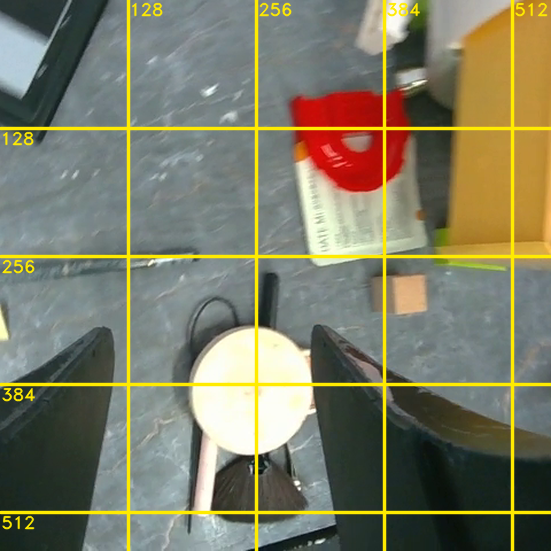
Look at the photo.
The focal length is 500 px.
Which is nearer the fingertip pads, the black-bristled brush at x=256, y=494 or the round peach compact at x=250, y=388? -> round peach compact
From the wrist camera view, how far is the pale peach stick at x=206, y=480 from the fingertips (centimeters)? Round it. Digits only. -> 24
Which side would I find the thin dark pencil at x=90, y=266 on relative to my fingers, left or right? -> left
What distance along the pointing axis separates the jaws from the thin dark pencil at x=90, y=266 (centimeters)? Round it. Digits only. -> 14
